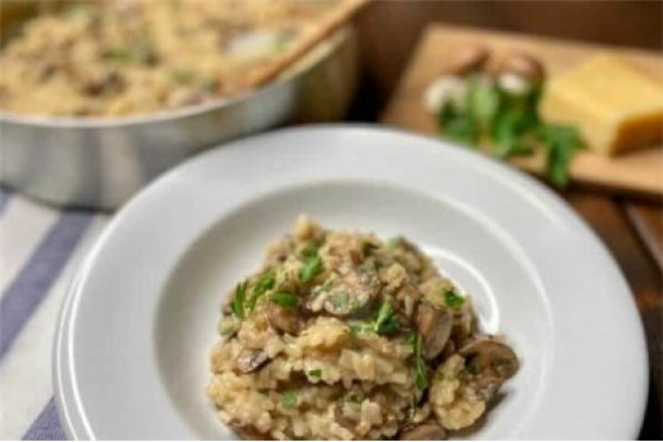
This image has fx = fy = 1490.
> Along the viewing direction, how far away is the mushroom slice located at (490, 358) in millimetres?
793mm.
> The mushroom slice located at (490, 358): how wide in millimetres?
20mm.
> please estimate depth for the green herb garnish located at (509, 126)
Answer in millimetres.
972mm.
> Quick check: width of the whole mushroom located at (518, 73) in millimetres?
34mm.
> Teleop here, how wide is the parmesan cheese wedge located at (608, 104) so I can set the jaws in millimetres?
78mm.
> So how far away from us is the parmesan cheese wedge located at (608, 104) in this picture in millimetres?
967mm.
